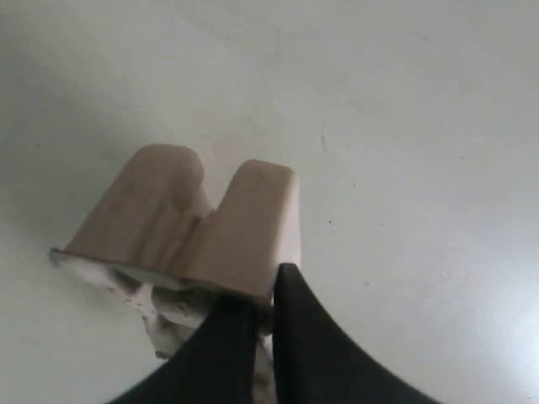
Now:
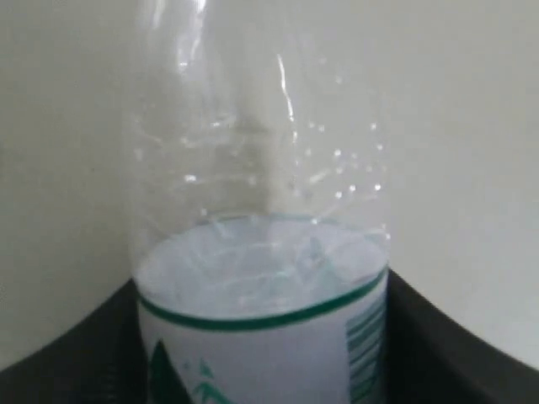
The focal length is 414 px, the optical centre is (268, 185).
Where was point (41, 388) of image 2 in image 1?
on the gripper
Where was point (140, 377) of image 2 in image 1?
on the gripper
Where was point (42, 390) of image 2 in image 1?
on the gripper
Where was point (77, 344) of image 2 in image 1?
on the gripper
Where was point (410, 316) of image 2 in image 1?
on the gripper
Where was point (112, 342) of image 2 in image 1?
on the gripper
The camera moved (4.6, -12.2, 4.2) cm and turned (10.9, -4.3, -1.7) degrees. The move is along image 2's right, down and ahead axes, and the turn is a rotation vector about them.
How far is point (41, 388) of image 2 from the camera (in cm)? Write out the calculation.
Same point in image 1: it moves with the camera, so can't triangulate
Depth ≈ 6.3 cm
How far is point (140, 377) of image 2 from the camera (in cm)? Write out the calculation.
Same point in image 1: it moves with the camera, so can't triangulate
Depth ≈ 9.7 cm
